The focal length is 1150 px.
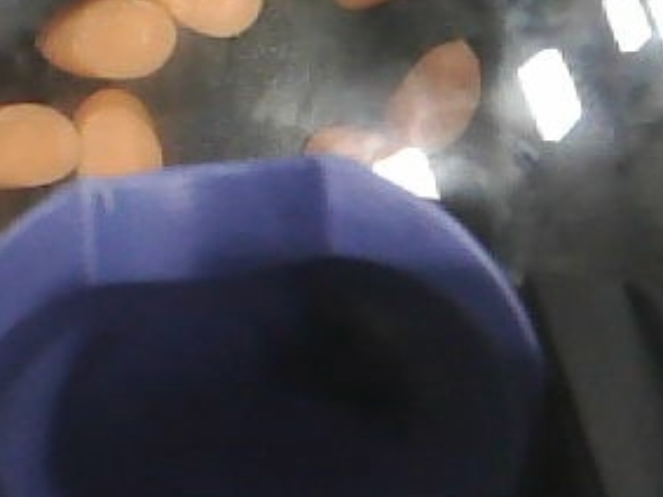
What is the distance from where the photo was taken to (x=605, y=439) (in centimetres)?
9.4

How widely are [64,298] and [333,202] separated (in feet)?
0.076

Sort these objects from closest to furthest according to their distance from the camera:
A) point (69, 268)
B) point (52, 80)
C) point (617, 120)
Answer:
point (69, 268), point (617, 120), point (52, 80)

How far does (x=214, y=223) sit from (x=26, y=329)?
0.017 meters

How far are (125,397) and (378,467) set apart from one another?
2.3cm

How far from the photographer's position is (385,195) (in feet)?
0.311

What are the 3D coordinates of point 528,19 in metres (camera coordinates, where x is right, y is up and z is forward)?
(0.036, 0.042, 0.210)

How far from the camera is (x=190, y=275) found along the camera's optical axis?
9.4 centimetres

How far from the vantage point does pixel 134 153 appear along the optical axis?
0.742 ft

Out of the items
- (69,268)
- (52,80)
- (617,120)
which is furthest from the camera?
(52,80)

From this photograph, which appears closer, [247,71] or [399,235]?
[399,235]

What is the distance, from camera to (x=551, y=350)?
0.104 meters

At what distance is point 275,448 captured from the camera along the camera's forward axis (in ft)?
0.339

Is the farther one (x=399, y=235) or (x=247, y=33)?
(x=247, y=33)

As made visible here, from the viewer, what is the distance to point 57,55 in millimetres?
218

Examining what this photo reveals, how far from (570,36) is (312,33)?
55mm

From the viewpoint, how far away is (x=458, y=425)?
4.01 inches

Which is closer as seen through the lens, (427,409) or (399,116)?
(427,409)

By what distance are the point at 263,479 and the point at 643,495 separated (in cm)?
3.1

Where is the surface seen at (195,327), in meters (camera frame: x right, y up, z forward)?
(-0.012, -0.007, 0.100)

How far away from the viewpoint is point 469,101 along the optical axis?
232 mm

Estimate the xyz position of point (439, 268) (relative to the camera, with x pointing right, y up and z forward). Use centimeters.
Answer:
(0.9, -0.2, 9.6)

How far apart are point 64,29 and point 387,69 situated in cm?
6.6
